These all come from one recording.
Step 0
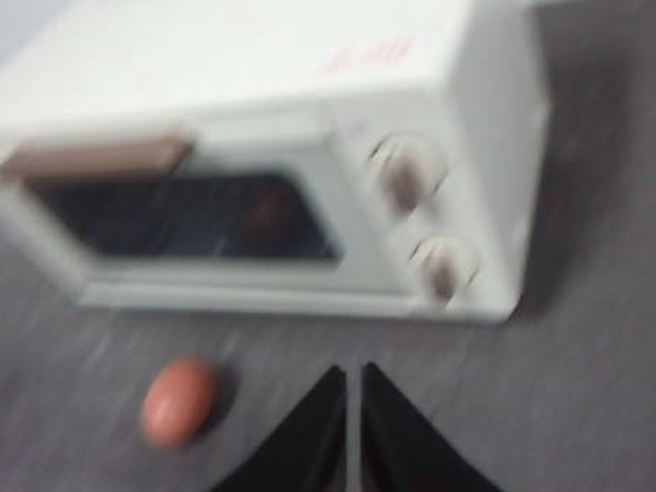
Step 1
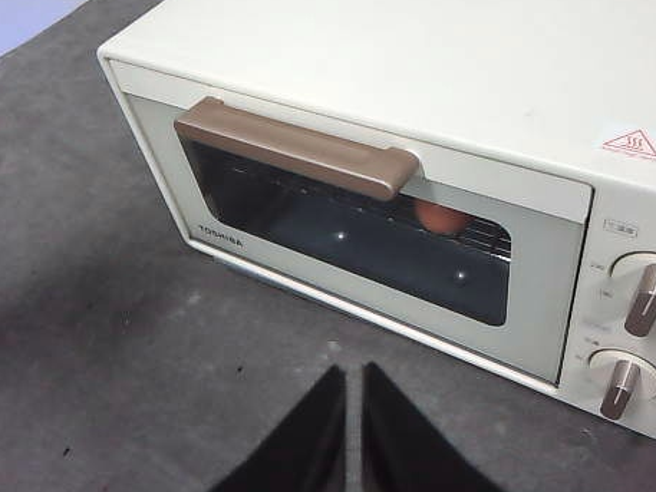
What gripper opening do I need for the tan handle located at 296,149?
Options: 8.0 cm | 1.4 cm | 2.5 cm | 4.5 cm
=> 2.5 cm
